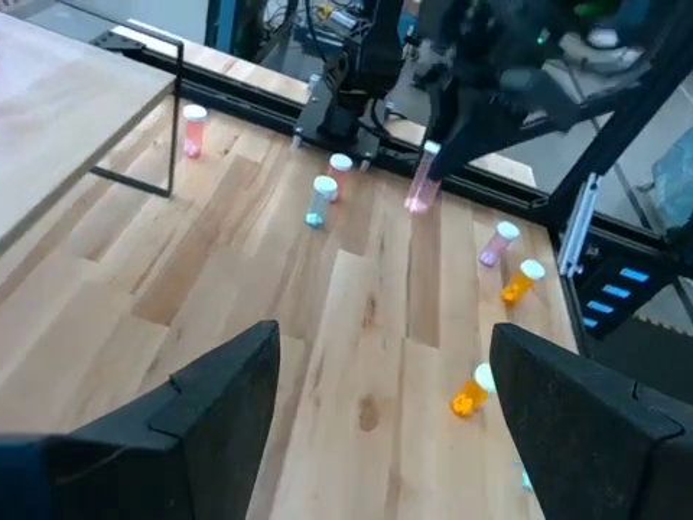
> Are the camera and the point at [176, 256] separated by more than 10in?
Yes
> Check if the point at [685, 434] is closer to camera than the point at [425, 337].
Yes
> Which is closest to the camera between the point at [604, 132] and the point at [55, 148]?
The point at [55, 148]
> Checking: how far is the point at [114, 142] from my camera right now (inches)?
About 14.5in
> What's the depth to the point at [211, 494] (inches)?
About 2.6in
> Any idea how far the point at [176, 256] is from the point at [55, 148] (inches)?
About 7.0in
